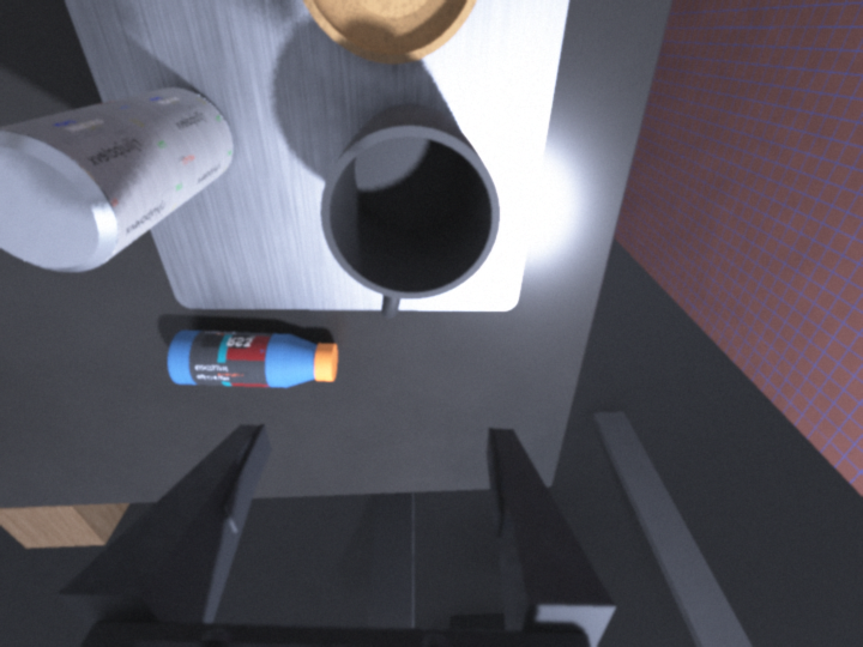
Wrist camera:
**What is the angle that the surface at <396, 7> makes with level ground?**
0°

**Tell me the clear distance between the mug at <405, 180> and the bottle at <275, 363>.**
76mm

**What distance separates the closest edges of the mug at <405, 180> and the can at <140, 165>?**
68mm

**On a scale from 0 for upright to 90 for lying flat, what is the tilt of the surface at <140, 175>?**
0°

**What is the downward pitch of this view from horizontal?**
55°

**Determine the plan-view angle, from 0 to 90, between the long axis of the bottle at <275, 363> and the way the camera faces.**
83°

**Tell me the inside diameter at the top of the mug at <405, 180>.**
79mm

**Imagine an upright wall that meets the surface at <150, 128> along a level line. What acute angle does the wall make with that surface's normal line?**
90°

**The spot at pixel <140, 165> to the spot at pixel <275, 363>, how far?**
174mm

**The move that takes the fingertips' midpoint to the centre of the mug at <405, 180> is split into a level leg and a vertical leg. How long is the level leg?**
19mm

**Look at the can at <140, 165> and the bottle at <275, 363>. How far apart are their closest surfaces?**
115mm

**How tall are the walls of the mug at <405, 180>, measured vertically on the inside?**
83mm

